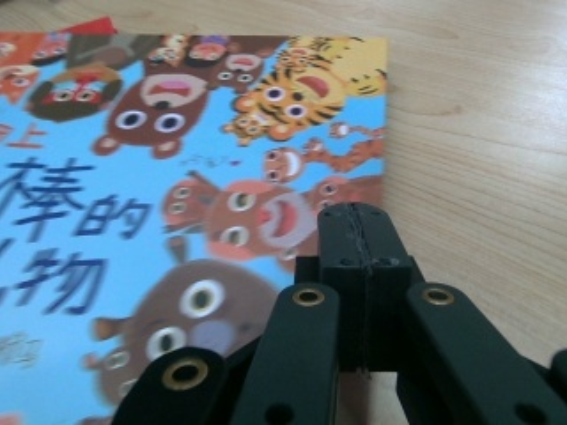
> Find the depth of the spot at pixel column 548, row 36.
201mm
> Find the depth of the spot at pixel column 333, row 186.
142mm
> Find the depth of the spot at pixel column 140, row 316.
127mm
